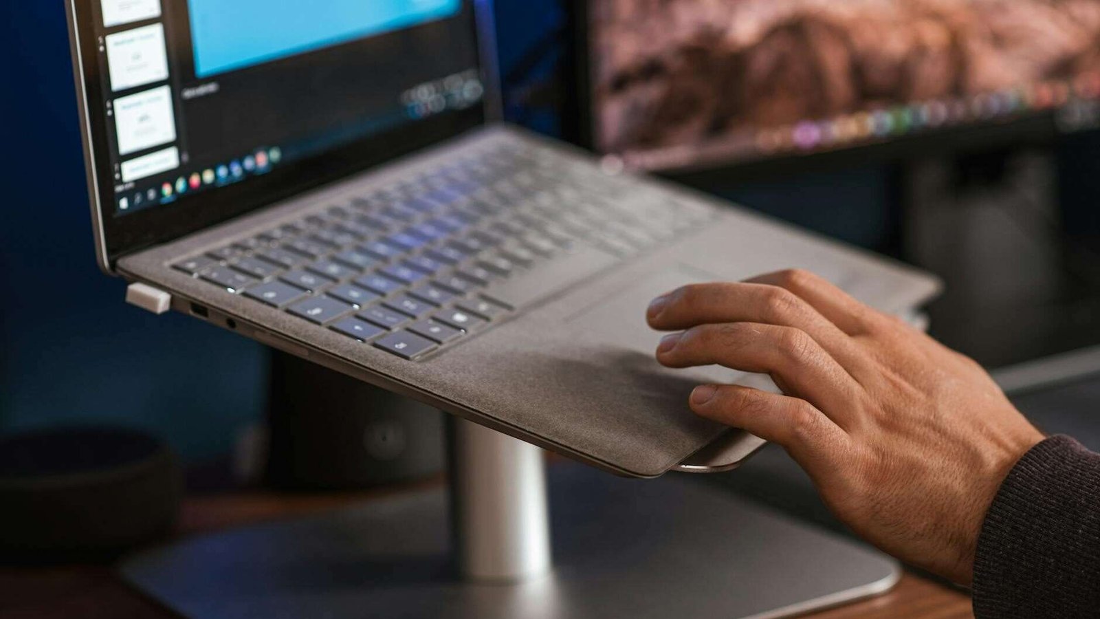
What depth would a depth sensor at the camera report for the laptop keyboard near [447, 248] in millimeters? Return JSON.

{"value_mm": 834}

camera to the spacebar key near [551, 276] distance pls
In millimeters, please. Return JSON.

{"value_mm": 835}

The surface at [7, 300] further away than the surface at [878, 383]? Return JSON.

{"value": true}

